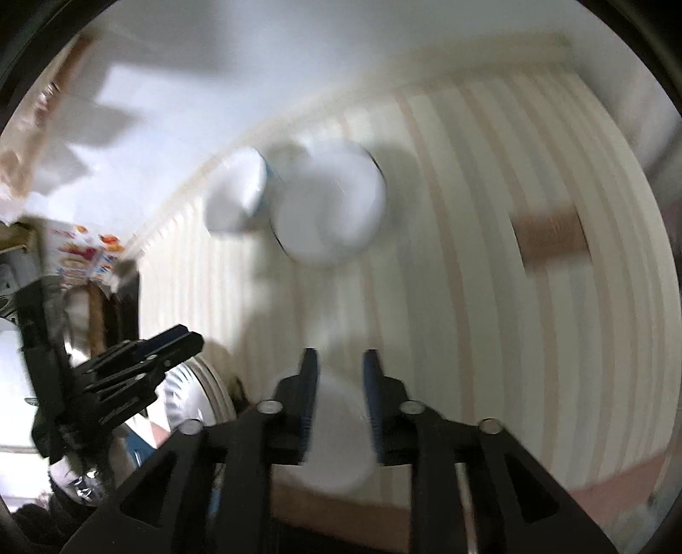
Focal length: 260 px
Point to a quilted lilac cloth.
can't see any quilted lilac cloth
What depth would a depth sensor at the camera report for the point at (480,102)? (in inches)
8.0
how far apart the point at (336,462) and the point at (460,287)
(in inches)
8.5
